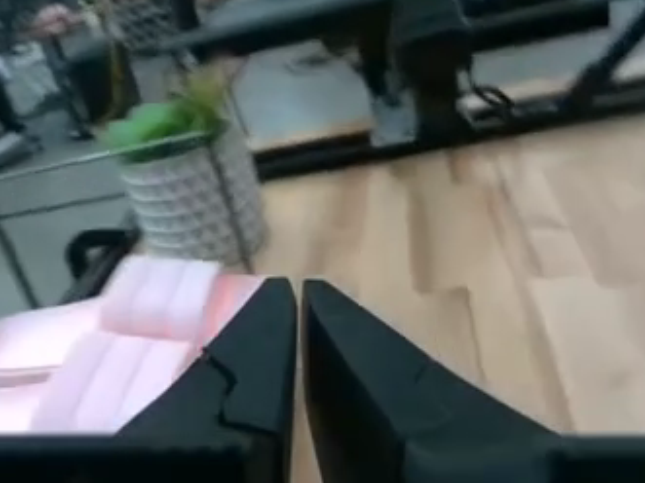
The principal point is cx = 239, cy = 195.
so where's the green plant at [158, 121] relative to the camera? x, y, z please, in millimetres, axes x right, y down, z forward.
(-78, -71, 608)
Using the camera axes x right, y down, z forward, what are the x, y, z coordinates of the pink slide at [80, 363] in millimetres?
(-93, 98, 368)
